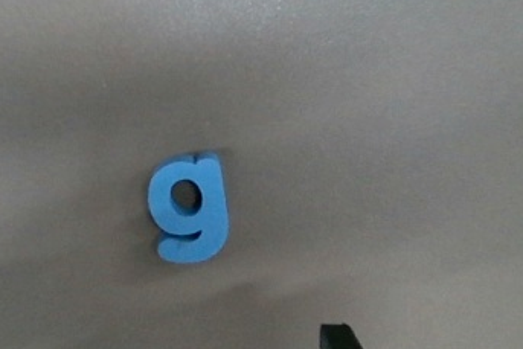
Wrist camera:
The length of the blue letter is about 1.3 in.
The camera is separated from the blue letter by 7.2 in.
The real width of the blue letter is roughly 0.9 in.
